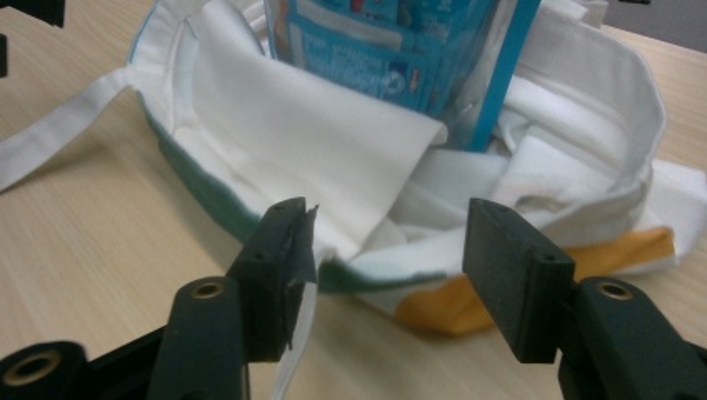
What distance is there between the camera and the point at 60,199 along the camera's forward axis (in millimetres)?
227

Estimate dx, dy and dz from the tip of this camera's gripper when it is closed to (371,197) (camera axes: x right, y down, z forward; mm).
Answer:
(1, -8, 76)

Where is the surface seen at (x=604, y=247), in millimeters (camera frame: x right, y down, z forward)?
(129, 25, 184)

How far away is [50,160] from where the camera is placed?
247 mm

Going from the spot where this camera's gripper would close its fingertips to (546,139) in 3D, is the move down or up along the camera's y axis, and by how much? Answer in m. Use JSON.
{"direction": "up", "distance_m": 0.045}

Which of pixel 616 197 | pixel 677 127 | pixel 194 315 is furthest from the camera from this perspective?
pixel 677 127

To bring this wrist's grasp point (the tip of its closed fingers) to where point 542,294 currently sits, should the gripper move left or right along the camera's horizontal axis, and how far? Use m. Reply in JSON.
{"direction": "right", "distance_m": 0.028}

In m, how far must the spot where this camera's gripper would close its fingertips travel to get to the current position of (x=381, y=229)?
0.080

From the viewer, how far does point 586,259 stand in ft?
0.598

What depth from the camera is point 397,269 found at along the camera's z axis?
15.7 cm

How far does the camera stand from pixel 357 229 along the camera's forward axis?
188 mm

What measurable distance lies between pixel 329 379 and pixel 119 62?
32.6cm

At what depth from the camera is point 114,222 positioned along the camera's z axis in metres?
0.215

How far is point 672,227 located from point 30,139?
40.8 centimetres

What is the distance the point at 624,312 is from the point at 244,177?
19.2cm

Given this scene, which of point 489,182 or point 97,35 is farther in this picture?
point 97,35

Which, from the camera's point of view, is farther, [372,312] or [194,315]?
[372,312]

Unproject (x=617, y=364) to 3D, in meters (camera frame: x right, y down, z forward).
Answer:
(0.040, 0.025, 0.054)

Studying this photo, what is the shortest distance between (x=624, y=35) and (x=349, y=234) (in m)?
0.346

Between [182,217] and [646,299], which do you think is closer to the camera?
[646,299]

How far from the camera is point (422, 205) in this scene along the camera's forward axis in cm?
20.3

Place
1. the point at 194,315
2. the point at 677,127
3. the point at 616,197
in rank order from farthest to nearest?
the point at 677,127
the point at 616,197
the point at 194,315

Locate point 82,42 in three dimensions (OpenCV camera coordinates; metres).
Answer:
(-0.260, -0.151, 0.346)

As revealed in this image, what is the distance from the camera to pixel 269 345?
0.245 ft

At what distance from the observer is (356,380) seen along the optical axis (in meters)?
0.163

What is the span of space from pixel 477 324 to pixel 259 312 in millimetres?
130

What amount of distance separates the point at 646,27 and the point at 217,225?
232.5cm
